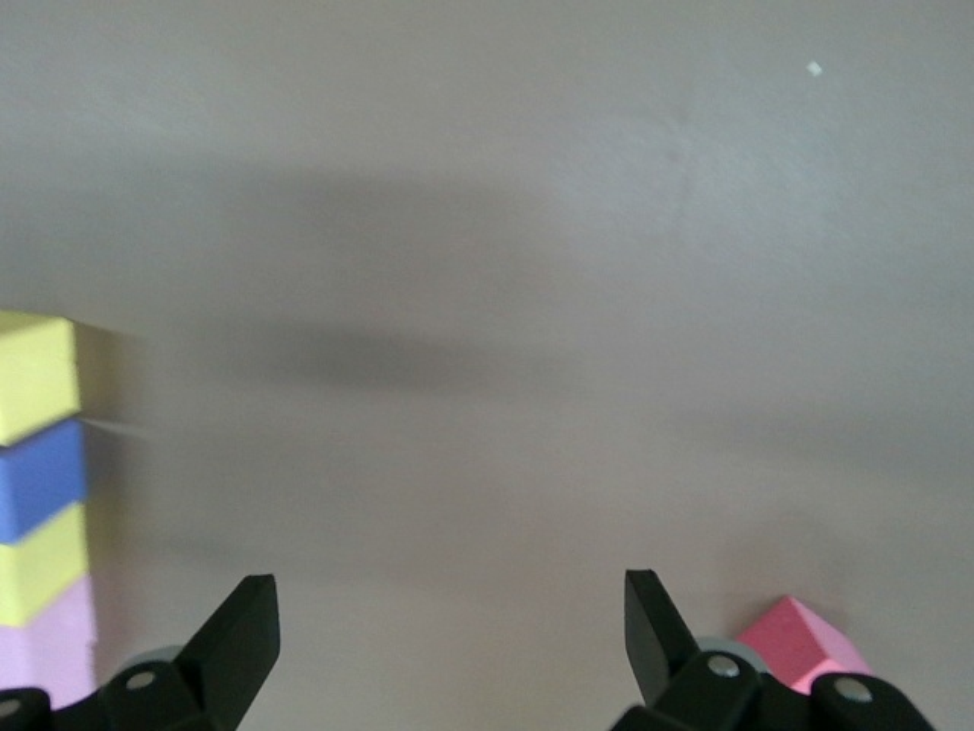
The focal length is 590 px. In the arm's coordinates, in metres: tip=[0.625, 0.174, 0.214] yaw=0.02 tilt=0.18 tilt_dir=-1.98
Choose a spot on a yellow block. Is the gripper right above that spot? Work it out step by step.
Yellow block: pixel (41, 564)
Going straight down, the gripper lands at: (495, 368)
Error right in the picture ≈ -0.300 m
Error up in the picture ≈ -0.126 m
Picture right, in the arm's axes = (cos(yaw), sin(yaw)) = (cos(0.02), sin(0.02)) = (1.000, 0.020)
Picture up, in the arm's axes = (-sin(yaw), cos(yaw)) = (-0.020, 1.000)
Move = error right * picture right + error up * picture up = -0.300 * (1.000, 0.020) + (-0.126) * (-0.020, 1.000) = (-0.297, -0.132) m
Goal = tip + move = (0.625, 0.174) + (-0.297, -0.132) = (0.328, 0.042) m
Length of the move = sqrt((-0.297)^2 + (-0.132)^2) = 0.325 m
Lined up (within 0.02 m)? 0.325 >= 0.02, so no
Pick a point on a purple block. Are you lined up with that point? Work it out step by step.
Purple block: pixel (46, 654)
Going straight down, the gripper lands at: (495, 368)
Error right in the picture ≈ -0.310 m
Error up in the picture ≈ -0.196 m
Picture right, in the arm's axes = (cos(yaw), sin(yaw)) = (cos(0.02), sin(0.02)) = (1.000, 0.020)
Picture up, in the arm's axes = (-sin(yaw), cos(yaw)) = (-0.020, 1.000)
Move = error right * picture right + error up * picture up = -0.310 * (1.000, 0.020) + (-0.196) * (-0.020, 1.000) = (-0.306, -0.202) m
Goal = tip + move = (0.625, 0.174) + (-0.306, -0.202) = (0.319, -0.028) m
Length of the move = sqrt((-0.306)^2 + (-0.202)^2) = 0.367 m
Lined up (within 0.02 m)? 0.367 >= 0.02, so no
